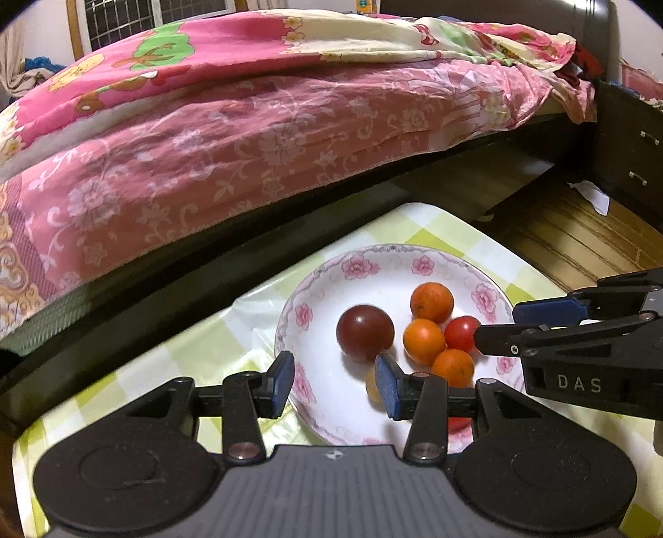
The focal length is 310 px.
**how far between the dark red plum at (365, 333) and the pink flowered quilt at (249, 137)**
0.175 metres.

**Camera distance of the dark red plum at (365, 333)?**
0.204 metres.

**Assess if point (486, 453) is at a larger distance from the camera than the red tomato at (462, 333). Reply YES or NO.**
NO.

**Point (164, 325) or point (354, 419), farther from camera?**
Point (164, 325).

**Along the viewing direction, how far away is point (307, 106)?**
0.238 metres.

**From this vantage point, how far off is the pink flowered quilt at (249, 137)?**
0.219 metres.

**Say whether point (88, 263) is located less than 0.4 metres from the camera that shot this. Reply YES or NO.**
YES.

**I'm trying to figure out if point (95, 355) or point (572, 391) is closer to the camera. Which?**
Point (572, 391).

